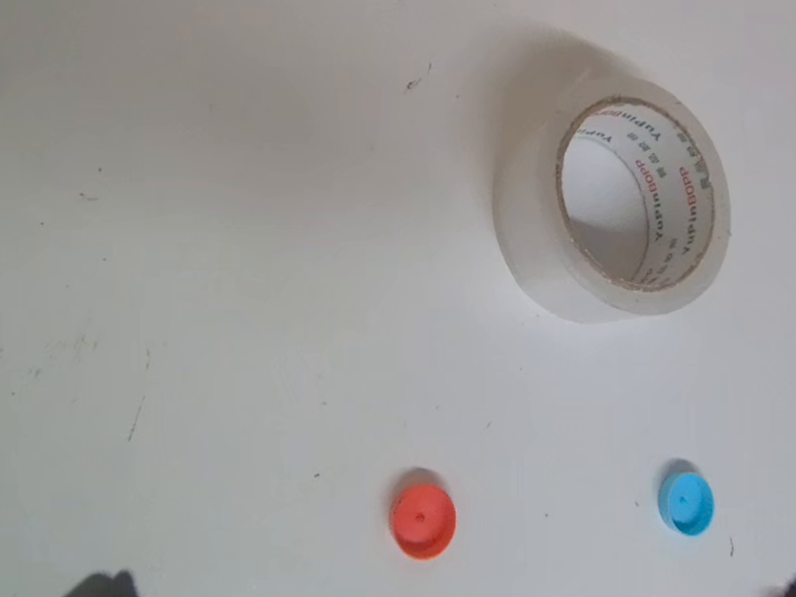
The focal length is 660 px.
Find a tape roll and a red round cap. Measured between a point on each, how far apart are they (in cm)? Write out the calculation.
Tape roll: at (615, 111), depth ≈ 30.0 cm
Red round cap: at (424, 506), depth ≈ 26.9 cm
Gap across the image ≈ 17.7 cm
Depth gap = 30.0 - 26.9 = 3.1 cm
Straight-line distance = sqrt(gap across the image^2 + depth gap^2) = sqrt(17.7^2 + 3.1^2) = 18.0 cm
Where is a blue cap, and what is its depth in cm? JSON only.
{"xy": [687, 506], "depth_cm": 31.2}
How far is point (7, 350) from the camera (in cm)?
23.1
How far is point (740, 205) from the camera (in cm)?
35.9
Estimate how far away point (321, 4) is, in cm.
29.7
